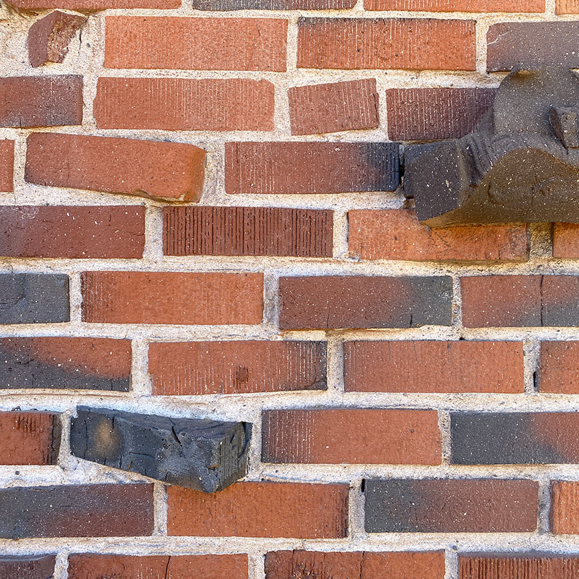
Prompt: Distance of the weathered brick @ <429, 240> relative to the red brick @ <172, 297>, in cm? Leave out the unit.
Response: 28.9

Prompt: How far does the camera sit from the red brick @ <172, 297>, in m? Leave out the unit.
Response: 0.885

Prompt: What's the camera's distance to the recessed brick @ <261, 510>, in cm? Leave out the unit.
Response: 88.7

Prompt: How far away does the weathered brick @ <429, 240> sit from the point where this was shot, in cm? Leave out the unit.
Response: 88.8

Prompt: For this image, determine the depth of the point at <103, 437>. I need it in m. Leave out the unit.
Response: 0.875

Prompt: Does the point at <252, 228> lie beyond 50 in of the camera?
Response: no

